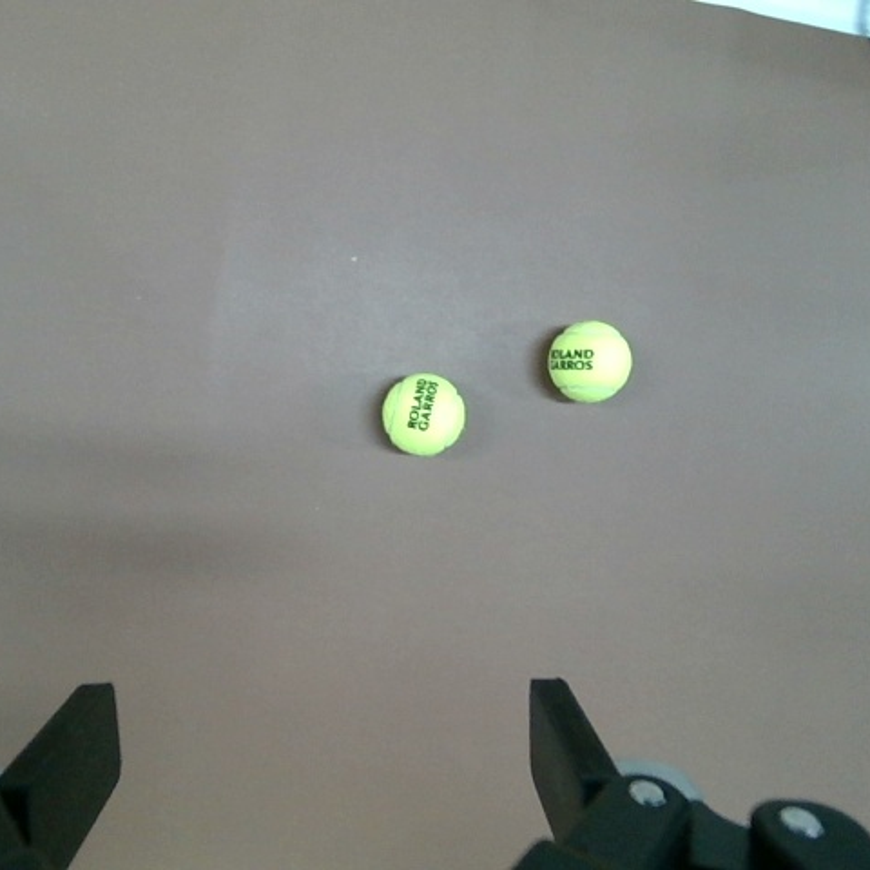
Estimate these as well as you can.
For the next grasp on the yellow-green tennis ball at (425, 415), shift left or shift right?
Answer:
right
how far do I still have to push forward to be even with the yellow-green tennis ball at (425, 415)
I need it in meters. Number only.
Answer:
0.402
